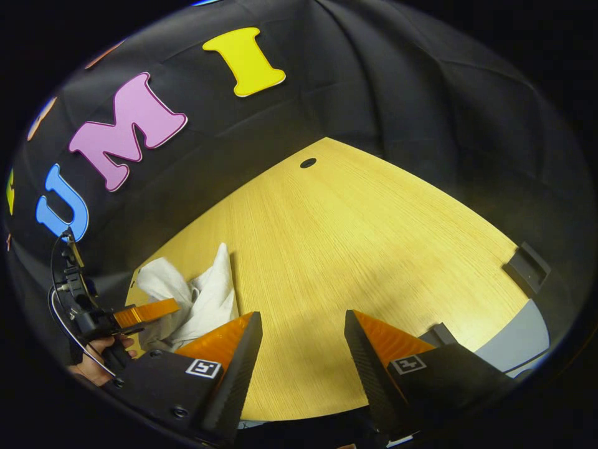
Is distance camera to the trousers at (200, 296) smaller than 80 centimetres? yes
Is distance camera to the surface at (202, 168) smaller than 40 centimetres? no
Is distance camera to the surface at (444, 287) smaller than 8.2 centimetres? no
